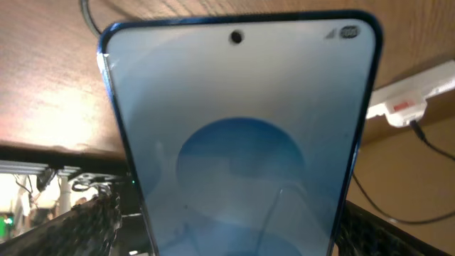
### Gripper-to-phone seen at (239, 89) alignment offset, please.
The in-plane displacement between the gripper axis and the phone seen at (239, 89) amounts to 0.4 centimeters to the right and 5.4 centimeters up.

### Guess how far the phone seen at (239, 89) is from the lens.
Relative to the camera, the phone seen at (239, 89) sits at a depth of 6.4 centimeters.

